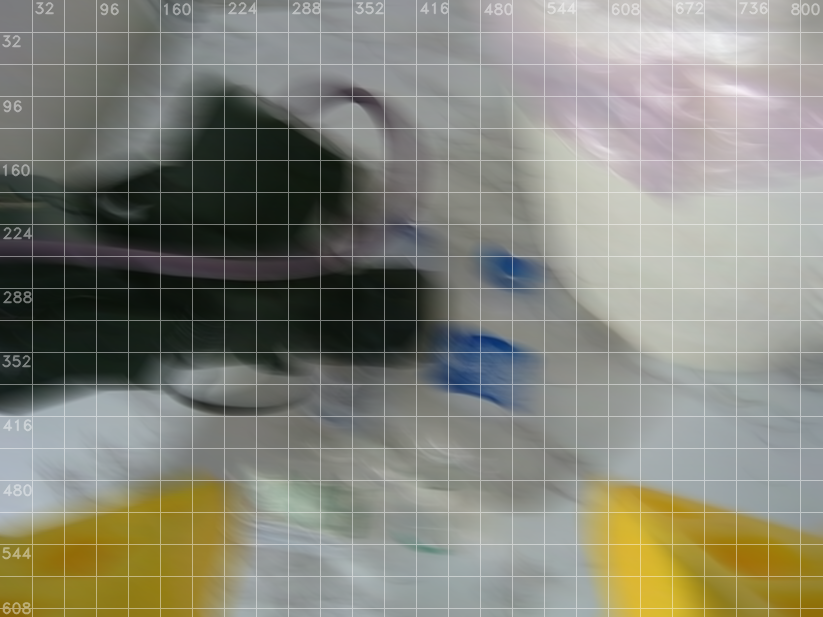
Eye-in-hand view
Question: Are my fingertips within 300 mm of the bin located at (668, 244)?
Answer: Yes

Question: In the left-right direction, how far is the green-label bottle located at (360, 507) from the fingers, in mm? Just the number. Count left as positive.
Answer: 33

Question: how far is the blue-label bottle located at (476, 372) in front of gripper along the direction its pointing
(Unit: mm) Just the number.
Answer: 206

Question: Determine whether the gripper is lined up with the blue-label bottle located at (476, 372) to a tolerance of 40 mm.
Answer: No

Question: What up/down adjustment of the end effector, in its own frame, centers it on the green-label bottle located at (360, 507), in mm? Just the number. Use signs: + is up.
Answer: -166

